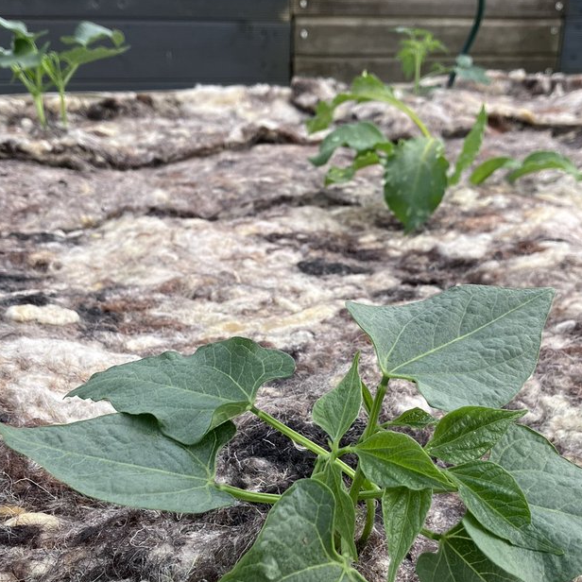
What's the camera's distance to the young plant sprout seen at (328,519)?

36.8 cm

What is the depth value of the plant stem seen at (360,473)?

38.3 cm

